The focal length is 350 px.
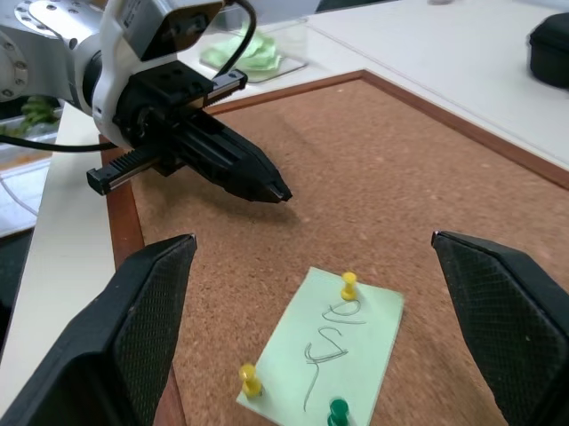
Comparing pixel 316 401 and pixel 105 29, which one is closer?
pixel 316 401

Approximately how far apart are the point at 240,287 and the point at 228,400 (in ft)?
0.184

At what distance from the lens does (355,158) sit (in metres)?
0.266

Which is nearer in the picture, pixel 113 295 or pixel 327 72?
pixel 113 295

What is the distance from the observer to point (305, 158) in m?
0.270

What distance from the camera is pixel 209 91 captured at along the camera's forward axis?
21.5cm

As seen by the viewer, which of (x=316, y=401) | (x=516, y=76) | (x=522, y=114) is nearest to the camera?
(x=316, y=401)

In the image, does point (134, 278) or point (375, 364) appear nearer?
point (134, 278)

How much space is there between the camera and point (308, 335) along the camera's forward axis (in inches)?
6.26

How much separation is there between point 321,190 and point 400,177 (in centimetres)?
5.8

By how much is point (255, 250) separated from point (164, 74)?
0.118 metres

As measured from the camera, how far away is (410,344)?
153 millimetres

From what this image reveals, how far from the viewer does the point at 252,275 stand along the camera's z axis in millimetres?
187

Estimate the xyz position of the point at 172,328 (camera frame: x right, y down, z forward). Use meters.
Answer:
(-0.025, 0.027, 0.082)

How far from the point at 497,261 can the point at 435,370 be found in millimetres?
91

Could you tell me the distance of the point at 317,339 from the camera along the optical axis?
6.17 inches

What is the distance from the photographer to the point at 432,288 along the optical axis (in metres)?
0.174

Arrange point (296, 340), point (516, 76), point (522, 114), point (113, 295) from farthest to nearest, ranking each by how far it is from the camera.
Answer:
point (516, 76) > point (522, 114) > point (296, 340) > point (113, 295)

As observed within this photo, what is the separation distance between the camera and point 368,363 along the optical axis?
147mm

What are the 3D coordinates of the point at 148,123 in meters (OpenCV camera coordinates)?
(-0.079, -0.054, 0.208)

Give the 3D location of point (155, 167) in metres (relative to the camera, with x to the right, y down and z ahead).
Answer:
(-0.083, -0.031, 0.232)

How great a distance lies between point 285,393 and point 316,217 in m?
0.108

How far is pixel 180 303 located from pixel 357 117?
27.1 cm
